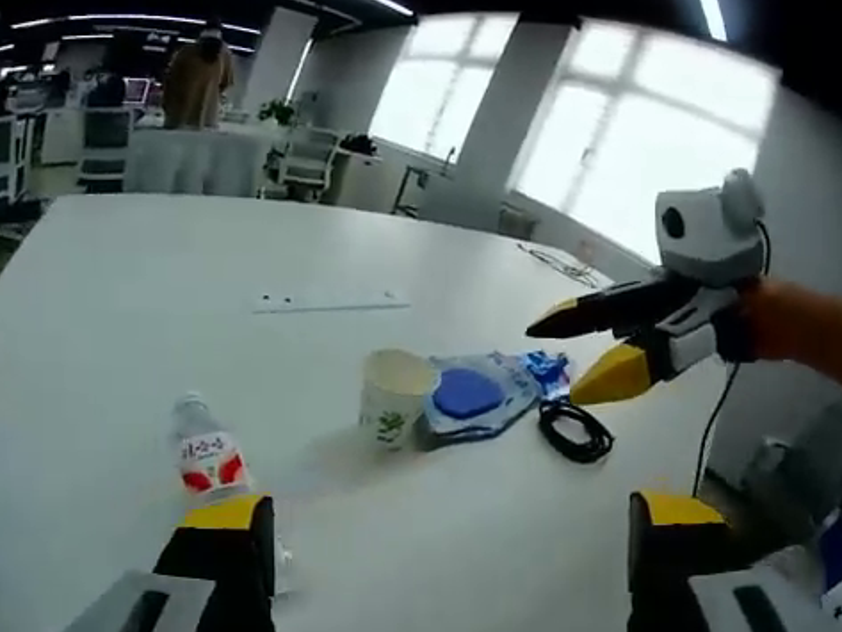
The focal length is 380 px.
[request] Grasp planning: width of the white paper cup? Use millimeters.
[reply] 57 millimeters, roughly.
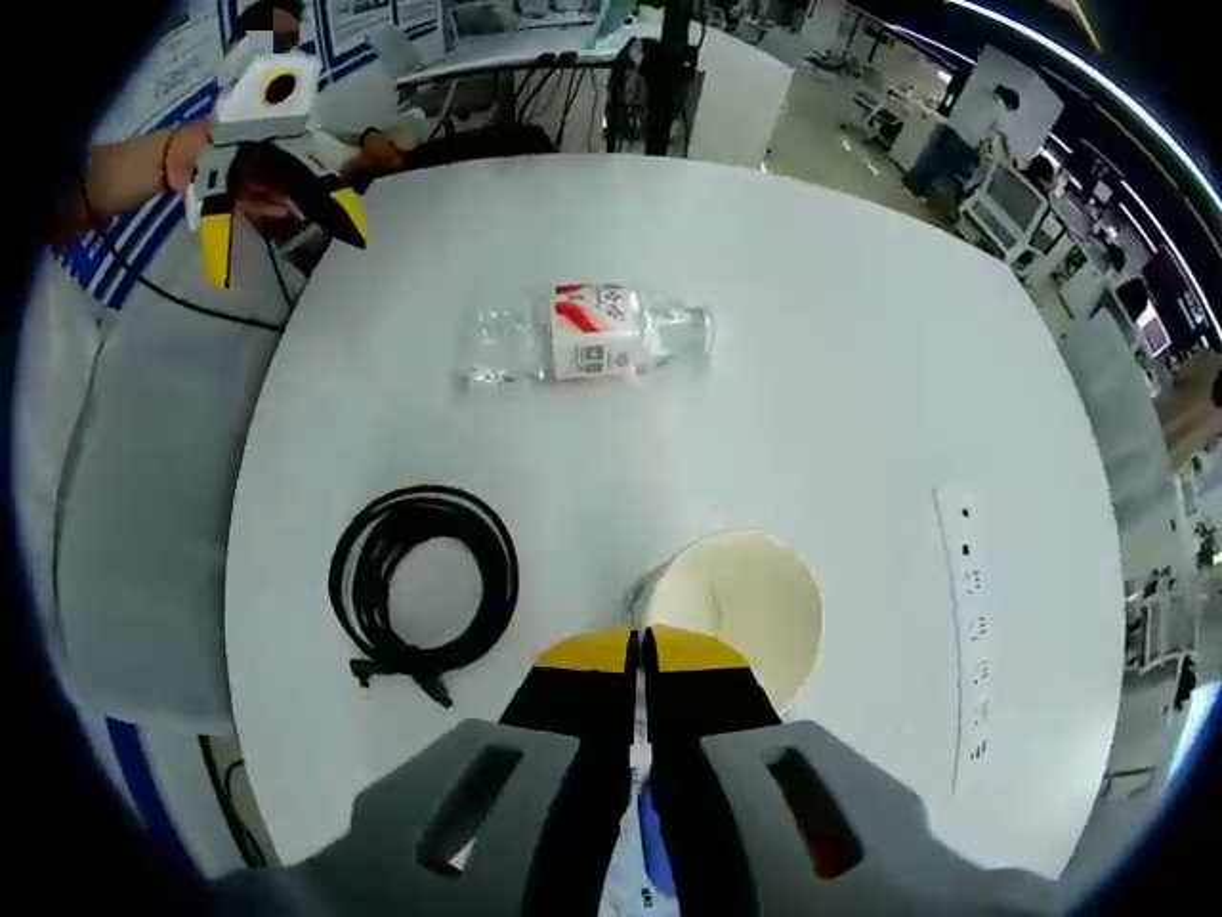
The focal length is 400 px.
[request] Grasp planning: width of the bottle? Use millimeters.
[reply] 60 millimeters, roughly.
